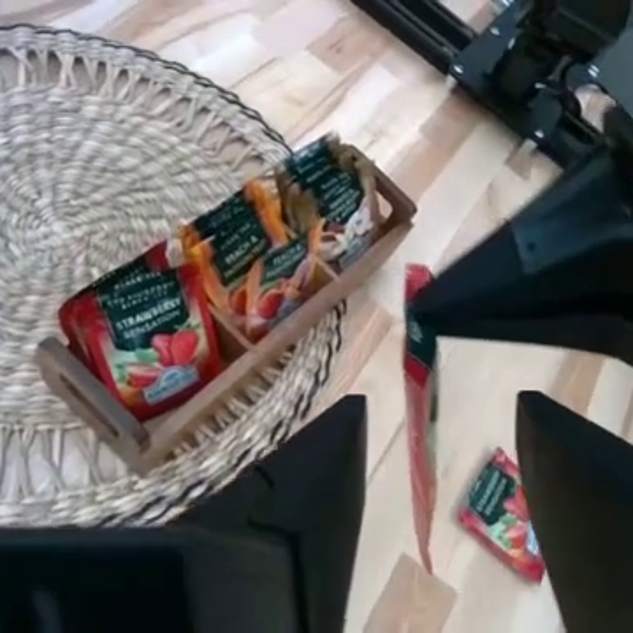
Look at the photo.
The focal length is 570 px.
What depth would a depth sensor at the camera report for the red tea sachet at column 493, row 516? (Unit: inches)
15.7 in
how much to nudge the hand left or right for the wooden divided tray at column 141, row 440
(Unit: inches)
5.3 in to the left
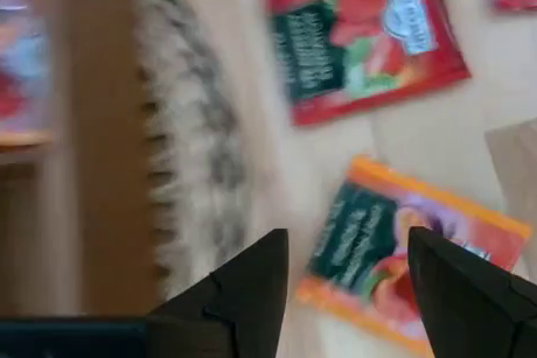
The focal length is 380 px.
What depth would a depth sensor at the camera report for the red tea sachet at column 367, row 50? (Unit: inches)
6.3 in
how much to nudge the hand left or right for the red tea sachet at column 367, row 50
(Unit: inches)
0.4 in to the right
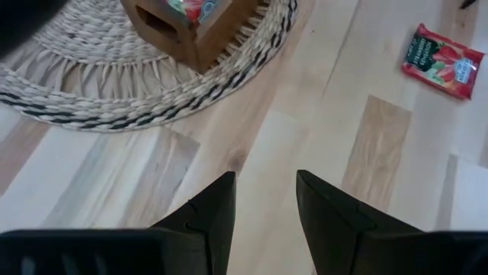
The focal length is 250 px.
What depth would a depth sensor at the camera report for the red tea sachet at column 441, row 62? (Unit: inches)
10.3 in
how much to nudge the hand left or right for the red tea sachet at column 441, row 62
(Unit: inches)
7.8 in to the right
